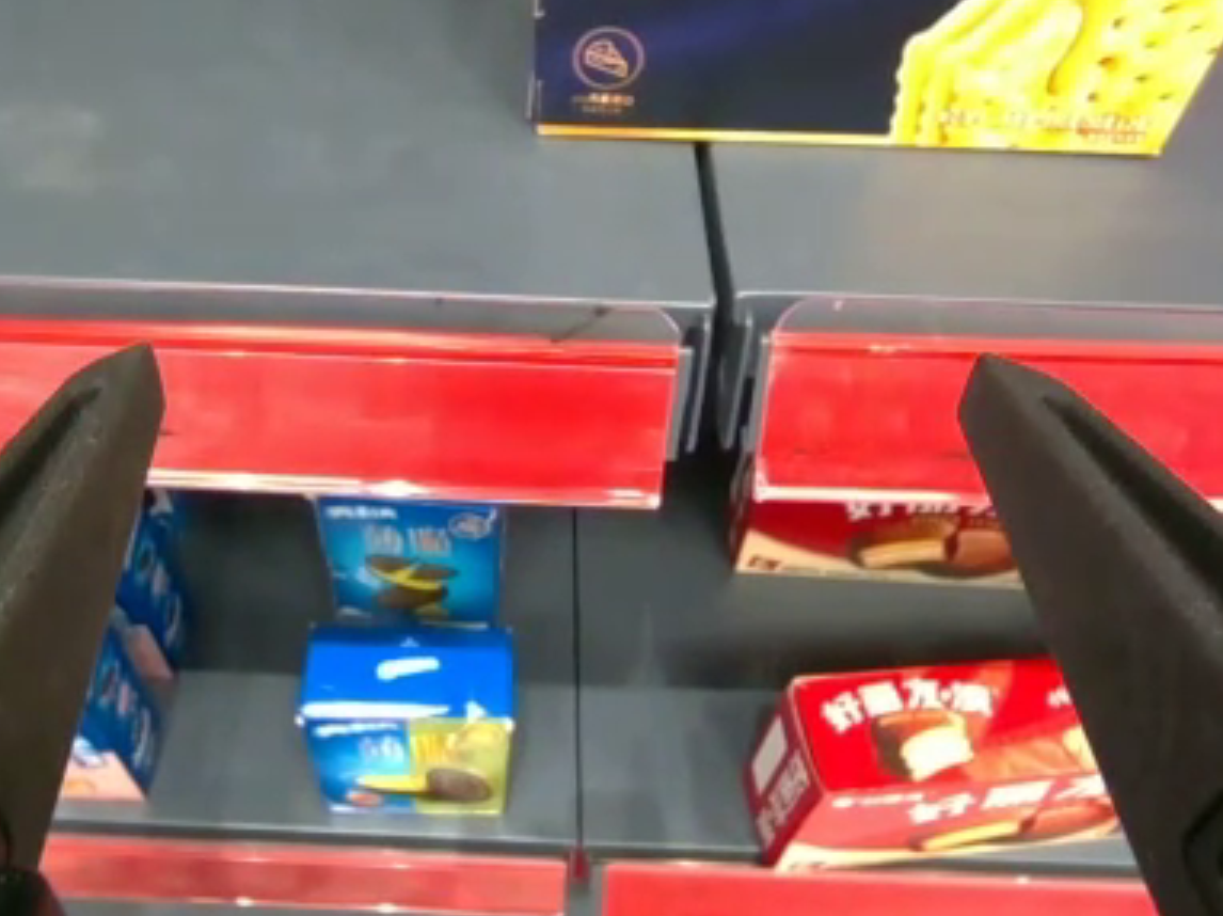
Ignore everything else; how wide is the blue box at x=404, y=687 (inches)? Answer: 4 in
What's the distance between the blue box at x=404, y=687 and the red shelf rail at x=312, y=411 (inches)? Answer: 10 in
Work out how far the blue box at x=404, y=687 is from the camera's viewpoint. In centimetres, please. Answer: 47 cm
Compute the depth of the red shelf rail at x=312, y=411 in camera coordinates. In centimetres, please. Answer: 24 cm
